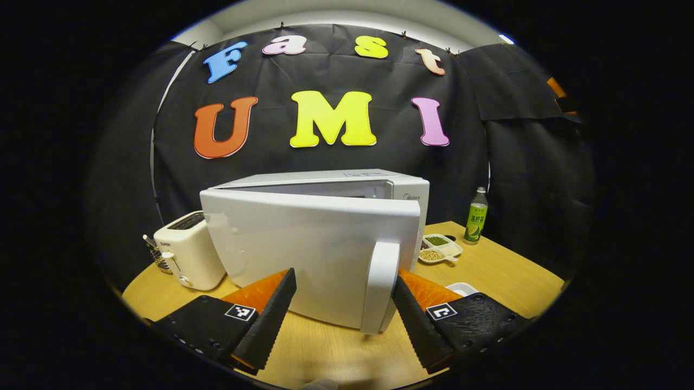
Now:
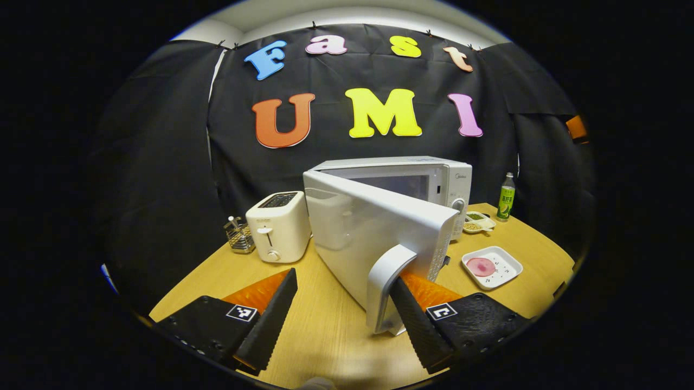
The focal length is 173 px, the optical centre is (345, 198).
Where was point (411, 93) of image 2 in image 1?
[368, 96]
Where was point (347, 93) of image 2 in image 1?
[294, 96]
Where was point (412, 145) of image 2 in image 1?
[363, 156]
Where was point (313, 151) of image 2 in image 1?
[251, 163]
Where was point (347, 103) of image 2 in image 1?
[292, 108]
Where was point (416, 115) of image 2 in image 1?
[370, 121]
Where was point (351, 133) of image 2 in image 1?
[292, 142]
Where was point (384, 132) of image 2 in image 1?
[330, 141]
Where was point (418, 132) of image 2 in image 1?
[372, 141]
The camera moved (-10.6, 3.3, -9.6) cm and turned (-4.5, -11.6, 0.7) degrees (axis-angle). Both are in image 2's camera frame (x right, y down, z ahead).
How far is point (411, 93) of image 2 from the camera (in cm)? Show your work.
Same point in image 1: (368, 96)
Lens distortion: too large to triangulate
Depth ≈ 63.1 cm
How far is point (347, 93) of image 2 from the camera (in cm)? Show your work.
Same point in image 1: (294, 96)
Lens distortion: too large to triangulate
Depth ≈ 63.3 cm
